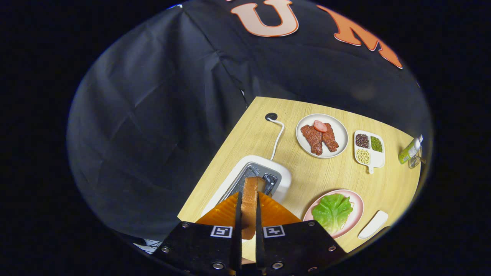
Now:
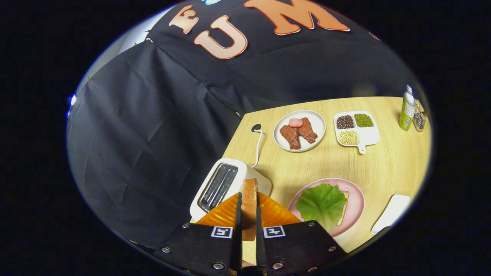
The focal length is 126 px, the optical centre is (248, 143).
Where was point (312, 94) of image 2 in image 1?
[332, 99]
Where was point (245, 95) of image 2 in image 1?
[256, 76]
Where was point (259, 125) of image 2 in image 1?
[274, 115]
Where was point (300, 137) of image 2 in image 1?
[323, 143]
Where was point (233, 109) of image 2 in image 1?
[240, 87]
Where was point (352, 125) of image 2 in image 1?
[367, 146]
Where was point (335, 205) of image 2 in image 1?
[344, 212]
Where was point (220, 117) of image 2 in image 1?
[223, 92]
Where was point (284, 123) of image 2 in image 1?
[307, 122]
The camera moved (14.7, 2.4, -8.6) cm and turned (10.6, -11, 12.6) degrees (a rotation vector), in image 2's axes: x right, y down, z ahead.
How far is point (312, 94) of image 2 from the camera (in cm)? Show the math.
Same point in image 1: (332, 99)
Lens distortion: too large to triangulate
Depth by eye: about 57.9 cm
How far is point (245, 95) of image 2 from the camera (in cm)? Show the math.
Same point in image 1: (256, 76)
Lens distortion: too large to triangulate
Depth by eye: about 89.3 cm
